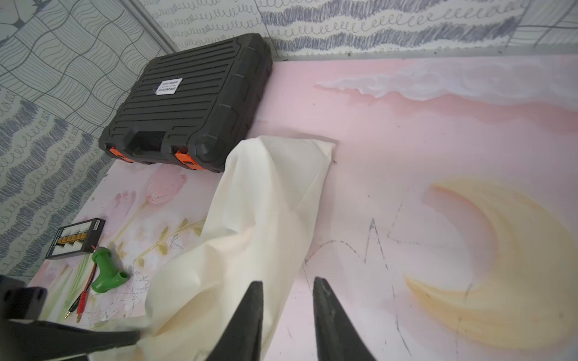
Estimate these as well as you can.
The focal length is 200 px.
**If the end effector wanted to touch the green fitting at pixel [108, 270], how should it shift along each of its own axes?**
Left 32.4 centimetres / down 21.8 centimetres / forward 19.1 centimetres

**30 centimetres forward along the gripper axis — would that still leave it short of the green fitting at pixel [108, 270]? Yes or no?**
No

